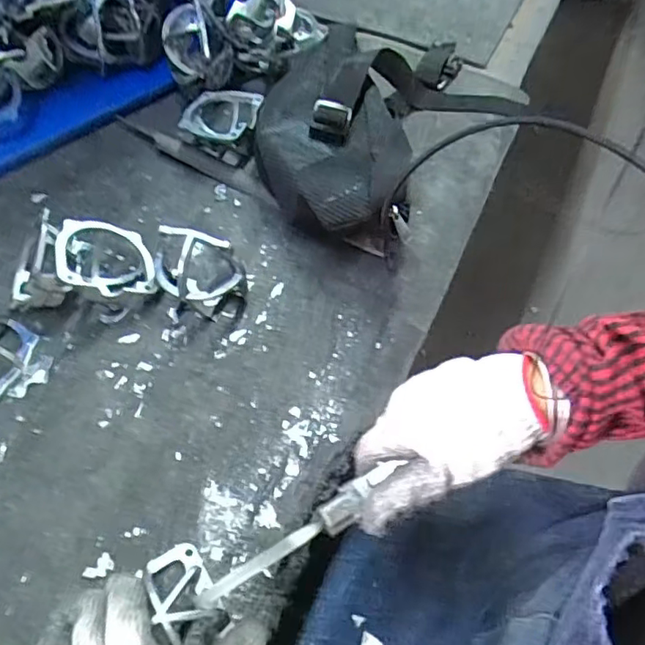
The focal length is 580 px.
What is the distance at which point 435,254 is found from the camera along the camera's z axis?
1.947 feet

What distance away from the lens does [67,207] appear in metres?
0.63

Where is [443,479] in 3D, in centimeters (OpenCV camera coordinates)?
(8.0, 10.5, 38.8)

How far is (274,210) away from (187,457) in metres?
0.27

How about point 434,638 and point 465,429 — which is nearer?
point 465,429

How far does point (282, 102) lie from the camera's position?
0.62 meters

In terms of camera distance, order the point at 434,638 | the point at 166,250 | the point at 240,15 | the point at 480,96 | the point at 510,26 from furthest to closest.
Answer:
the point at 510,26
the point at 480,96
the point at 240,15
the point at 166,250
the point at 434,638

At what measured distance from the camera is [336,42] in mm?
617

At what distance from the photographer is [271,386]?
1.649 feet

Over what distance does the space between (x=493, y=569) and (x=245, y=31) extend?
2.041 feet

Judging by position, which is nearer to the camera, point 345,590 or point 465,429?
point 465,429

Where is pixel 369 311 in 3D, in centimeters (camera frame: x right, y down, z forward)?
(4.4, -1.0, 55.4)

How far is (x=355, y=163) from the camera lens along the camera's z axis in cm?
57.0

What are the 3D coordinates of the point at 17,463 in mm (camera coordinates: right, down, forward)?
(-240, 111, 456)

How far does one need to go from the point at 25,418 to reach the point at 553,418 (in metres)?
0.41

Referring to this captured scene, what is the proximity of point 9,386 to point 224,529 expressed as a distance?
224 millimetres

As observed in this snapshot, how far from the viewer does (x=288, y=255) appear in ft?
1.89

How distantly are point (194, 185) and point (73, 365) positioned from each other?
9.25 inches

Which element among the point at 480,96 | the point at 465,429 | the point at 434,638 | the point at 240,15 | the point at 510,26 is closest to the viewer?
the point at 465,429

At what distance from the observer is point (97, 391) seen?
0.49 metres

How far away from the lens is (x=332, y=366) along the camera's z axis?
51.8 cm

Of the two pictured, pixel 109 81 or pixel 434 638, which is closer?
pixel 434 638

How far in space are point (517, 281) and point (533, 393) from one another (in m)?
1.44
